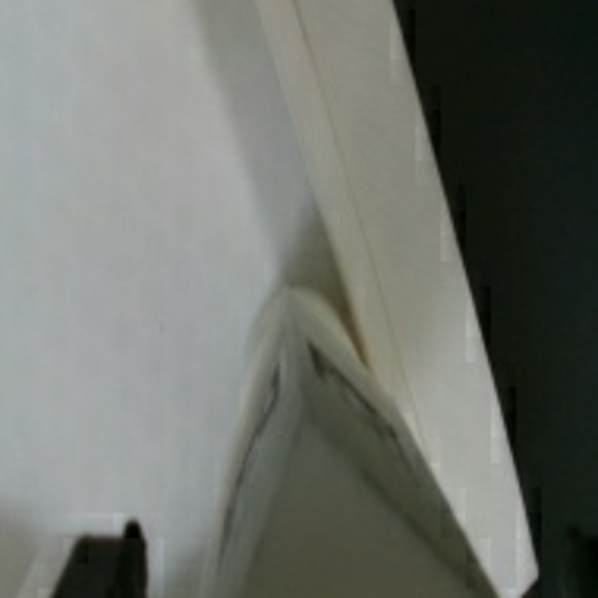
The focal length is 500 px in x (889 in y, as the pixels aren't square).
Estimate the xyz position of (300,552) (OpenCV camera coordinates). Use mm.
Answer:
(0, 16, 57)

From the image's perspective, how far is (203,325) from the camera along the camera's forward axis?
0.143 meters

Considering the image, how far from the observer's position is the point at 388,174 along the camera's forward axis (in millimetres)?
119

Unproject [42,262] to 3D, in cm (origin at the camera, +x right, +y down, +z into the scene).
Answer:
(-7.0, -0.6, 13.9)

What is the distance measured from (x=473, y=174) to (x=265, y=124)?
62 mm

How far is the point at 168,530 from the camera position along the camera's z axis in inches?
5.80

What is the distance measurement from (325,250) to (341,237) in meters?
0.025

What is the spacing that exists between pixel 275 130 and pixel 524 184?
0.249ft

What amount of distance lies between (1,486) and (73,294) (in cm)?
3.7

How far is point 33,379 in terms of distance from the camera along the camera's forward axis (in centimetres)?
14.1

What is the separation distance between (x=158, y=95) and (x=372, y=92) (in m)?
0.059

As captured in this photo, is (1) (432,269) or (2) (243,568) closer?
(2) (243,568)

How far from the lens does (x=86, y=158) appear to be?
13.8 centimetres

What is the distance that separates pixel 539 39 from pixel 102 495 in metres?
0.148

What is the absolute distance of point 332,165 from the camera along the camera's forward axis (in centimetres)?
11.7

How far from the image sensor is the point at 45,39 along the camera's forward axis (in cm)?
13.5

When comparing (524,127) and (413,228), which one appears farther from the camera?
(524,127)

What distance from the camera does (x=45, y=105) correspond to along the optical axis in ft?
0.446

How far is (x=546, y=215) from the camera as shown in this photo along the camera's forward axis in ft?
0.493

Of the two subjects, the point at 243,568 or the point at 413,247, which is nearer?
the point at 243,568

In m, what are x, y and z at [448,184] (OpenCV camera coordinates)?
(0.045, -0.019, 0.147)

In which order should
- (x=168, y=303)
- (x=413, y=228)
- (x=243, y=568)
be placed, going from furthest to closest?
(x=168, y=303) → (x=413, y=228) → (x=243, y=568)

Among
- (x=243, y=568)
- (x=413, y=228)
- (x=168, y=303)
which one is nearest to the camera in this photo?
(x=243, y=568)
